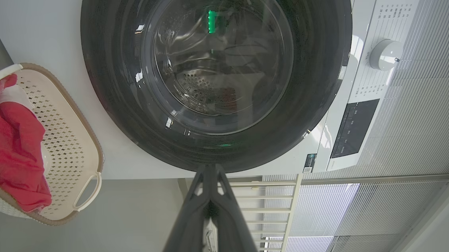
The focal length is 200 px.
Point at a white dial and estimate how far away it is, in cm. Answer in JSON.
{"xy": [387, 54], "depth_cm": 35.7}
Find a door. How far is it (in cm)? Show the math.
Position in the image: (114, 98)
Edge pixels: (92, 85), (338, 85)
Span in the image = 338 − 92 = 246 px
True span ≈ 47.9 cm
Depth = focal length × true span / span in the image = 200 × 47.9 / 246 = 38.9 cm
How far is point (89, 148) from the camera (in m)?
0.505
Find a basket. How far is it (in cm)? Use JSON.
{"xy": [66, 119], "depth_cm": 45.1}
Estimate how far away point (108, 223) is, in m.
0.799
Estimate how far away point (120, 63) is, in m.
0.384
